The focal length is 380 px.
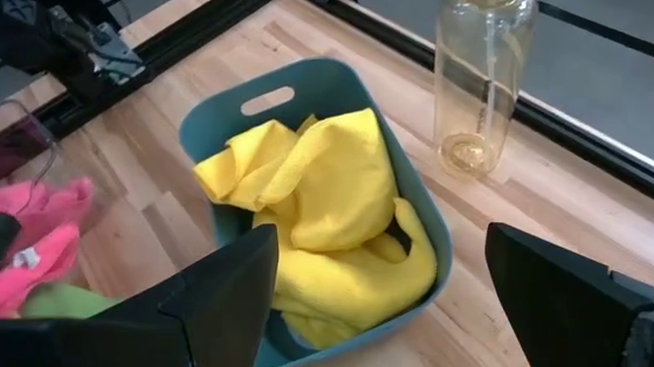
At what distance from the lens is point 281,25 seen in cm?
64.6

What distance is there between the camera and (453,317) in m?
0.352

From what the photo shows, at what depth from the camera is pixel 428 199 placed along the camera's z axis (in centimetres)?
28.7

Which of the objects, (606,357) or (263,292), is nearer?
(606,357)

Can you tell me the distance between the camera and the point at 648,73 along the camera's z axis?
1464 millimetres

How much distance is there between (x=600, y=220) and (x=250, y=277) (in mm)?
408

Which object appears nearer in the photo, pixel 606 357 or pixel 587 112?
pixel 606 357

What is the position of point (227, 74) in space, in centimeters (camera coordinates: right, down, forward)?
(-15.5, -17.2, 60.7)

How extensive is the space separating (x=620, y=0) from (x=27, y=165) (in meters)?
2.321

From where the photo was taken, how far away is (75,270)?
47.3 centimetres

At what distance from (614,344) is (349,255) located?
0.305 metres

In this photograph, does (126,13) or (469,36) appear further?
(126,13)

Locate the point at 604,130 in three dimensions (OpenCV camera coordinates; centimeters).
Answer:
(105.5, -20.2, 137.1)

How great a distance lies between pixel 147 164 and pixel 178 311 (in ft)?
1.737

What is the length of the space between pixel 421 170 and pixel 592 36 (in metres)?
1.736

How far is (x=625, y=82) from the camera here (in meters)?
1.465

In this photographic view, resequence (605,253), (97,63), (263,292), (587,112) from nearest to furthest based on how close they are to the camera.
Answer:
1. (263,292)
2. (605,253)
3. (97,63)
4. (587,112)

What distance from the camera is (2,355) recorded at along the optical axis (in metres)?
0.038

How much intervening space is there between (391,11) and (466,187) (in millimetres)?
1839

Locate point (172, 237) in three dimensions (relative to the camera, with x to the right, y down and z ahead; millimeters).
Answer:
(-183, 65, 468)

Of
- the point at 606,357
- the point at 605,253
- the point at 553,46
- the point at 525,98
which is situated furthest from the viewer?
the point at 553,46

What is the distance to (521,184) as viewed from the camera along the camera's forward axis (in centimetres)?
40.6

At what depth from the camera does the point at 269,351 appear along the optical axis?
0.323m
